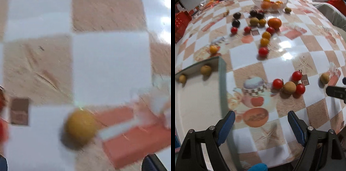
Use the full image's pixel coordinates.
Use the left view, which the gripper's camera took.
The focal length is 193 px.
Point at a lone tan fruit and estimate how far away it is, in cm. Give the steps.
Pixel: (80, 127)
Opposite edges: (69, 114), (93, 138)
Size in pixels = √((93 − 69)² + (138 − 114)²) = 34 px
True size ≈ 2.5 cm
Depth = focal length × true size ÷ size in pixels = 193 × 2.5 ÷ 34 = 14.2 cm
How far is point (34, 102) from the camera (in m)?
0.168
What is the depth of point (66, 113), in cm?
16.3
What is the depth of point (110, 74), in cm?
15.7
